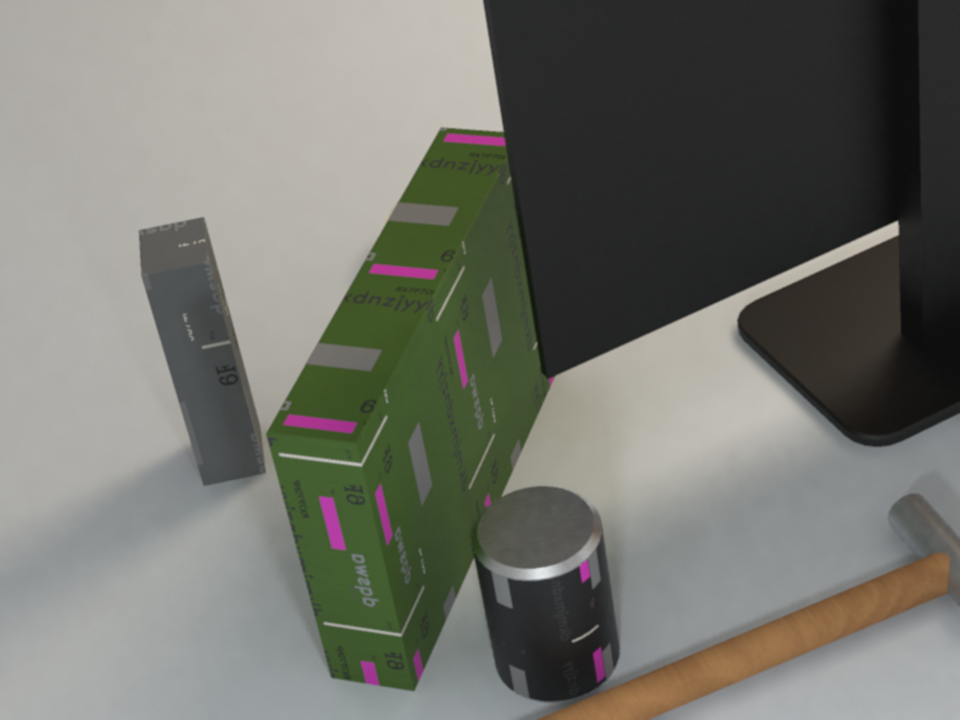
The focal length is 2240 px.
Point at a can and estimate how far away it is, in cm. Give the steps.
Pixel: (546, 593)
Opposite edges: (530, 487), (560, 701)
Size in the image = √((560 - 530)² + (701 - 487)²) = 216 px
Real size ≈ 12.6 cm
Depth = focal length × real size / size in the image = 2240 × 12.6 / 216 = 130.7 cm
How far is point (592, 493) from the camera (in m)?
1.426
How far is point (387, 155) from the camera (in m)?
1.750
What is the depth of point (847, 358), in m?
1.476
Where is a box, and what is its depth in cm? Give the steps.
Pixel: (201, 350)
Opposite edges: (167, 361), (237, 342)
Size in the image = √((237 - 167)² + (361 - 342)²) = 73 px
Real size ≈ 4.6 cm
Depth = focal length × real size / size in the image = 2240 × 4.6 / 73 = 141.2 cm
